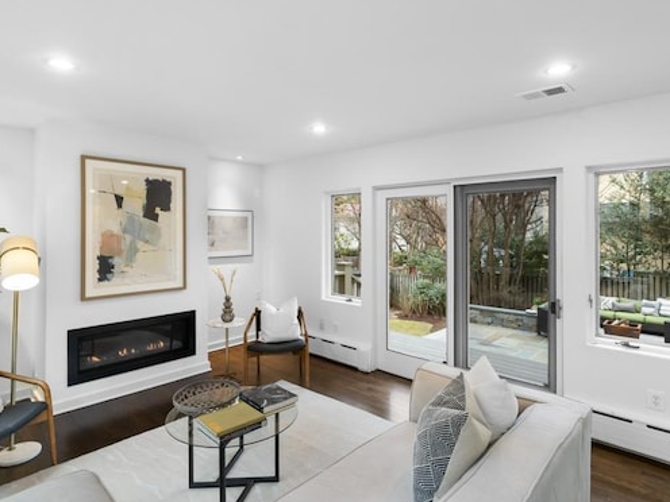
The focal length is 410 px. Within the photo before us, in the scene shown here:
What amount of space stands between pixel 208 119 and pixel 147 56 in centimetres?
123

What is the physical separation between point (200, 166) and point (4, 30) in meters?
2.51

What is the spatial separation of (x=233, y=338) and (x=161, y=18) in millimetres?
4359

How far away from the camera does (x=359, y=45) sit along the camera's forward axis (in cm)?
209

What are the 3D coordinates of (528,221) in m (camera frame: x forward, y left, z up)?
(3.67, -1.68, 0.26)

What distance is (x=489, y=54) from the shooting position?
223 centimetres

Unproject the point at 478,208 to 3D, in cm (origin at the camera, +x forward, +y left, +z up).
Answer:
(394, -135, 41)

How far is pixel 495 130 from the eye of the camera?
3.65 metres

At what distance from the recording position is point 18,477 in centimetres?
249

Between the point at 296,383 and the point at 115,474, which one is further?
the point at 296,383

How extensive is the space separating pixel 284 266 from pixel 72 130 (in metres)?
2.94

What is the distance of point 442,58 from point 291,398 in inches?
85.4

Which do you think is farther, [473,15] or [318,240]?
[318,240]

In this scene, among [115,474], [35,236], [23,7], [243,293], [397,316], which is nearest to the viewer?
[23,7]

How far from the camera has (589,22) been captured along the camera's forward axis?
75.0 inches

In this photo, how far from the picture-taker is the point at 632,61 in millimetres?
2354

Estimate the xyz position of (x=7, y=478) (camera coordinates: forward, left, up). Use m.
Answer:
(2.47, 2.05, -1.42)

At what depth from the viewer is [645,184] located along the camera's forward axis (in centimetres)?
312

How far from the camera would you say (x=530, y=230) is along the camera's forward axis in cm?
366

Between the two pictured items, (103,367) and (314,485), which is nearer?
(314,485)

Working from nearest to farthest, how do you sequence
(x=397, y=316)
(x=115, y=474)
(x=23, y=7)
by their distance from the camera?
(x=23, y=7) < (x=115, y=474) < (x=397, y=316)

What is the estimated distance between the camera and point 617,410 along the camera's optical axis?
312cm

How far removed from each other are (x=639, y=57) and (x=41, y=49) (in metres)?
3.21
